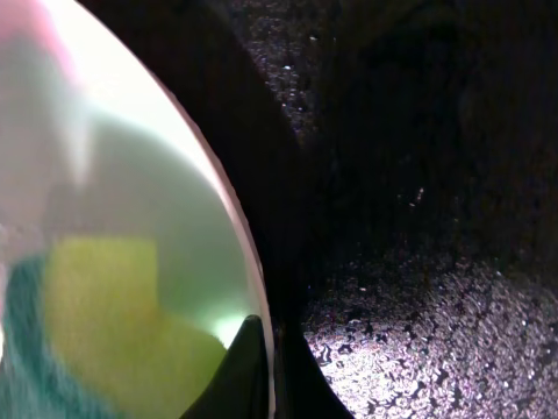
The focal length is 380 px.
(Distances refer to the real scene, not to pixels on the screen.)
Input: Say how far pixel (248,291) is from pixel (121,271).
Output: A string stretched from pixel (248,291) to pixel (121,271) would measure 41 mm.
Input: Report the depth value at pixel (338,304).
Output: Pixel (338,304) appears at a camera distance of 98 mm.
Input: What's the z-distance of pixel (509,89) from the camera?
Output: The estimated depth of pixel (509,89) from the camera is 75 mm.
